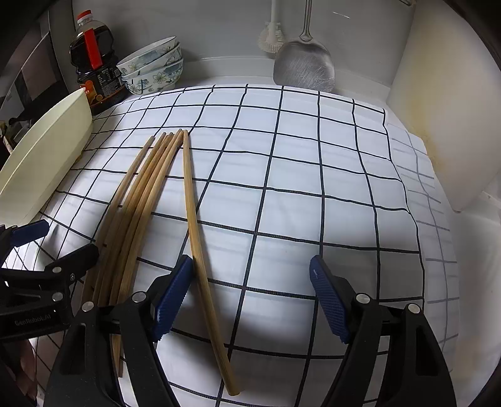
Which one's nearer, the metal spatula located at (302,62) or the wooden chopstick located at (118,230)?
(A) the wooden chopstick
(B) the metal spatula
A
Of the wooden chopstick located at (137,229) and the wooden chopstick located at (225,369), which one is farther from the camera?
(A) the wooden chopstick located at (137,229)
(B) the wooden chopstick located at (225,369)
A
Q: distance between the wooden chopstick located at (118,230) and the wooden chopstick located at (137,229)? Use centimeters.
2.0cm
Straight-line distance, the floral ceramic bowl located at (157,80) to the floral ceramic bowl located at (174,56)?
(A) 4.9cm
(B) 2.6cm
A
